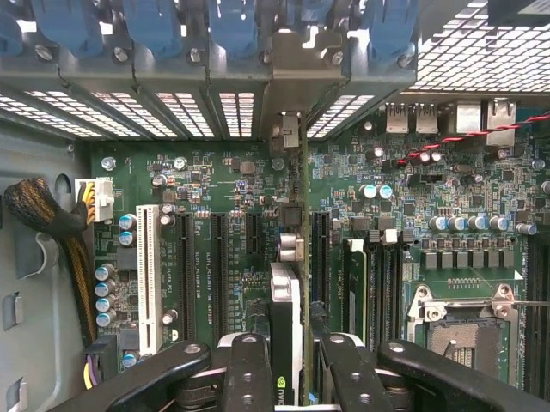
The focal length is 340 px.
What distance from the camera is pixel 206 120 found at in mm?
150

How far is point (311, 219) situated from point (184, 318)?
0.323 feet

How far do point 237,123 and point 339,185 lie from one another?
8.3 centimetres

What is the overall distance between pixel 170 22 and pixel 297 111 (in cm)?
6.0

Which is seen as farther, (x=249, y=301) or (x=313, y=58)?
(x=249, y=301)

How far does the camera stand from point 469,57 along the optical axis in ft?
0.441

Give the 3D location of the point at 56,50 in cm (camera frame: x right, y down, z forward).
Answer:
(-6.0, -4.4, 9.2)

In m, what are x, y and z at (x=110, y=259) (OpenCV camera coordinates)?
(-0.098, 0.030, 0.201)

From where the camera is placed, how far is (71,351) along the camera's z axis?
0.616 ft

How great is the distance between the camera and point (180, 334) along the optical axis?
0.675 feet

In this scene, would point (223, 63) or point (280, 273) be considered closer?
point (223, 63)

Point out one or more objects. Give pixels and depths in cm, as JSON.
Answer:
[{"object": "gpu", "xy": [289, 292], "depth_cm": 13.3}, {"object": "CPU socket", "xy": [464, 326], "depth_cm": 21.8}, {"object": "green motherboard", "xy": [215, 180], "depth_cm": 20.5}, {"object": "seated RAM stick", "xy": [354, 284], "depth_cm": 19.7}]

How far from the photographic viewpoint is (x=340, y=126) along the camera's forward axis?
0.540 feet

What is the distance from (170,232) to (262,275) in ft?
0.202

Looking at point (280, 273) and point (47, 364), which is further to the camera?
point (47, 364)

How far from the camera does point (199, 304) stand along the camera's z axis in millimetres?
207

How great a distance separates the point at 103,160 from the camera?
0.199 m

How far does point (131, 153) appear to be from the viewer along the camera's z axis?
20.0 cm
